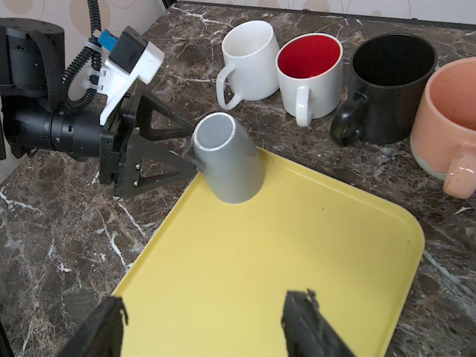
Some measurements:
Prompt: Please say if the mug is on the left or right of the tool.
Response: Hmm, right.

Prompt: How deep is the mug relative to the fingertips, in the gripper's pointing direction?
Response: Approx. 21.7 cm.

